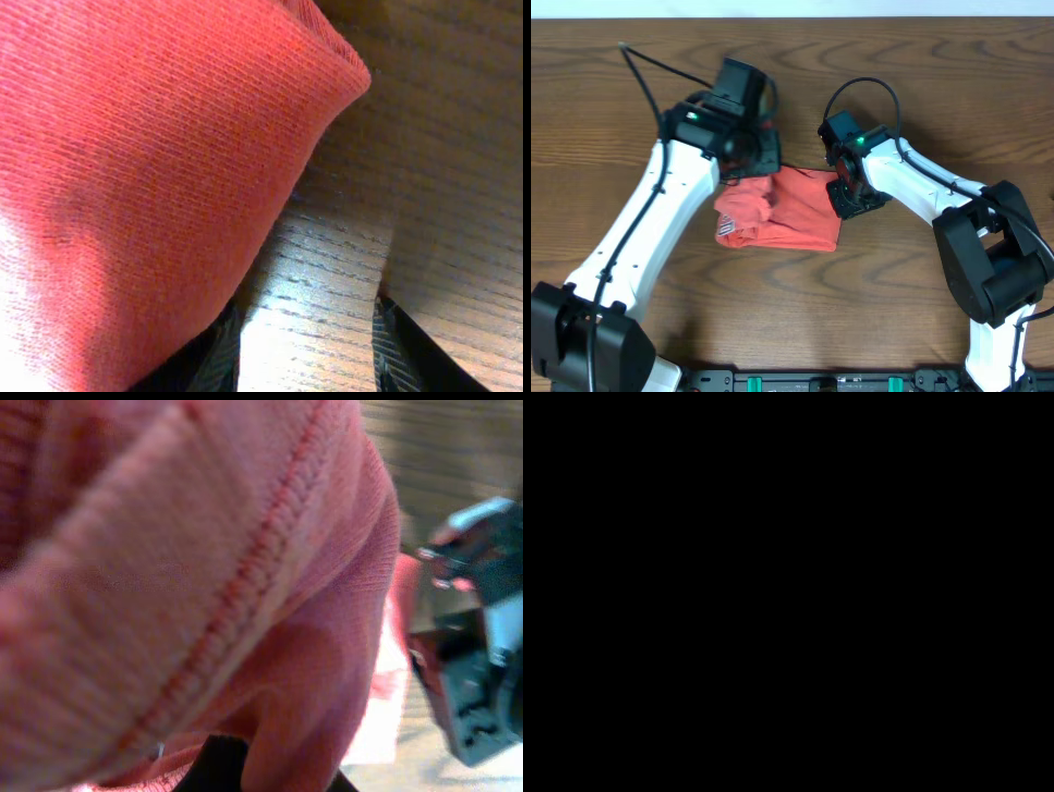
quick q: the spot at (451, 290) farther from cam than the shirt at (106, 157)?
Yep
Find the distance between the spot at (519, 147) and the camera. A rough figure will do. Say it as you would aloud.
Seventy-one millimetres
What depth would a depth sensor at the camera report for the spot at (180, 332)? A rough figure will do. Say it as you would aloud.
Seventy-eight millimetres
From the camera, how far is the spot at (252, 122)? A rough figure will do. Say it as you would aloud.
Sixty-eight millimetres
